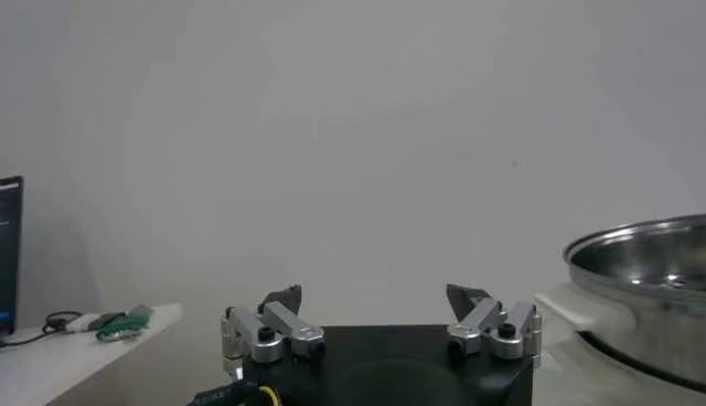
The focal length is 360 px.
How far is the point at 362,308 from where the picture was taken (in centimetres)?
65.3

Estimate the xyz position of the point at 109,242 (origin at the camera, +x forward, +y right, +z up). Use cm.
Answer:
(69.5, -47.8, -6.9)

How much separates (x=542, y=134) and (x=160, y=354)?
2.648 ft

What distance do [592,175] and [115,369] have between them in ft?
3.116

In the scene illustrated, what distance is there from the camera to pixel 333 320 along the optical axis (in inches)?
25.95

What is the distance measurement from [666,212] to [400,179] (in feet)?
1.445

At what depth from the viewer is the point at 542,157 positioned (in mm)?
605

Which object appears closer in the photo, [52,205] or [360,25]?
[360,25]

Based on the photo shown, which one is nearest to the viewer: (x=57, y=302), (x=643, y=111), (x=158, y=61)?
(x=643, y=111)

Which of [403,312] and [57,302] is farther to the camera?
[57,302]

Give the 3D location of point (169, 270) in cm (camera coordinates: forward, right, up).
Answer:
(68.6, -35.6, -12.2)

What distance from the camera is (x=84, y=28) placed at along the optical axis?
0.668m

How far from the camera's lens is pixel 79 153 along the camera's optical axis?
0.690m

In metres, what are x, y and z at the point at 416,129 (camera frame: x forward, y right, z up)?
(0.624, 0.103, 0.132)

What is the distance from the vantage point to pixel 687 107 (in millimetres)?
578

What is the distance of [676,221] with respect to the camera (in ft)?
1.465

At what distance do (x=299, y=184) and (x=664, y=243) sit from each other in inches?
21.01

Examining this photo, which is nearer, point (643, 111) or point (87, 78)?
point (643, 111)

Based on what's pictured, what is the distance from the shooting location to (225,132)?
25.94 inches

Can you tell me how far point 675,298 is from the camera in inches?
10.12

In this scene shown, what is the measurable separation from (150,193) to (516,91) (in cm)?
68.3

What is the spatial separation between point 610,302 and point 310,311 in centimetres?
47.9

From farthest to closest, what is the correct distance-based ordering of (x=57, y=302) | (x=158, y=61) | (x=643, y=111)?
(x=57, y=302)
(x=158, y=61)
(x=643, y=111)
